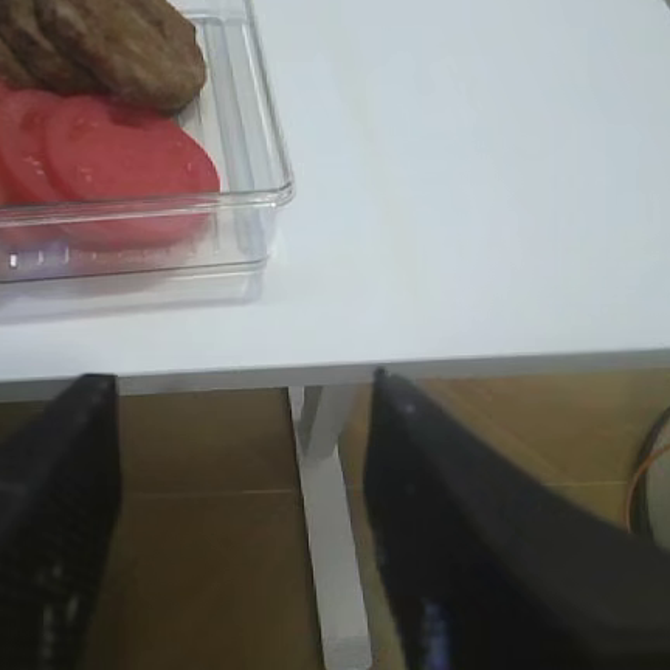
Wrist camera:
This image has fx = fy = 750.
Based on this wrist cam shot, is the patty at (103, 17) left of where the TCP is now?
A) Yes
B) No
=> A
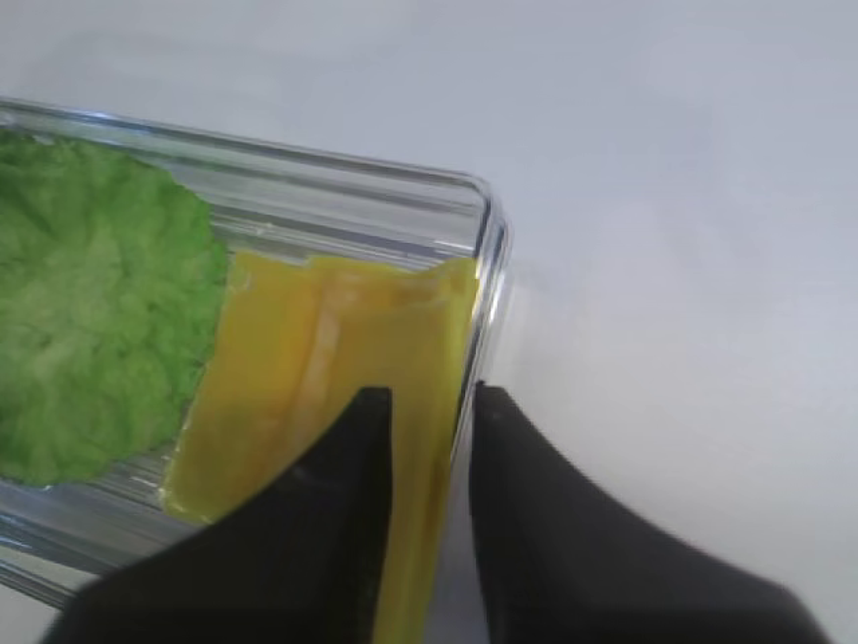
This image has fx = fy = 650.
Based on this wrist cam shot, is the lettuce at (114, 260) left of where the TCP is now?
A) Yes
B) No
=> A
